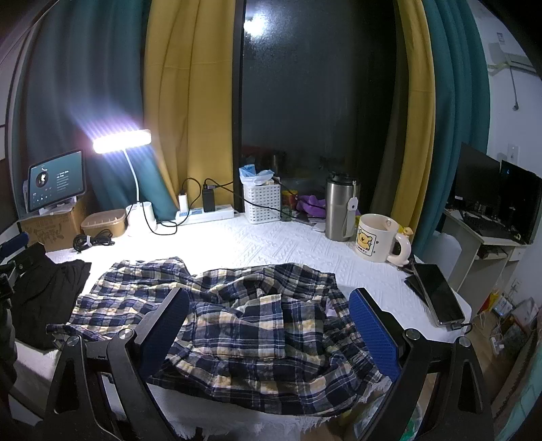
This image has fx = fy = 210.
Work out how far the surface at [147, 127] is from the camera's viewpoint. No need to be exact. Roughly 428 mm.
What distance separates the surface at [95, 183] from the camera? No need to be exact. 518 mm from the camera.
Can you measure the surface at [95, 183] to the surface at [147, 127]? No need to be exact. Best guess: 312 mm.
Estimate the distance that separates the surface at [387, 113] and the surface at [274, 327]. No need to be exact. roughly 845 mm
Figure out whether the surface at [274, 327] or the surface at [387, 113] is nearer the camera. the surface at [274, 327]
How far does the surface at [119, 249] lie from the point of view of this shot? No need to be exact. Estimated at 467 mm.
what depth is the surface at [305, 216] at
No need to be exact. The depth is 639 mm.
